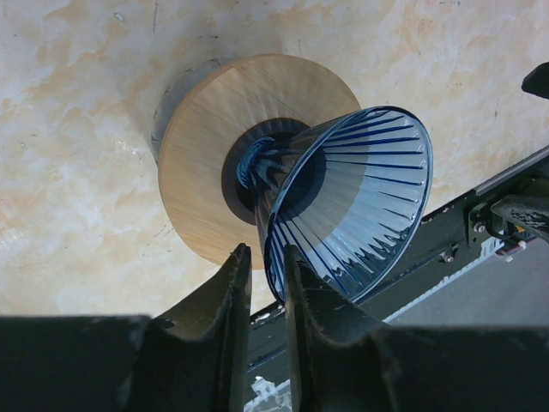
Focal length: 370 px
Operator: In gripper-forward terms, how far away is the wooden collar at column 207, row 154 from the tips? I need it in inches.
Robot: 2.0 in
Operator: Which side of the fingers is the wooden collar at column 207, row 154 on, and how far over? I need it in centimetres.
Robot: 2.9 cm left
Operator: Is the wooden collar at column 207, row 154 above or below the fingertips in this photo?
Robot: above
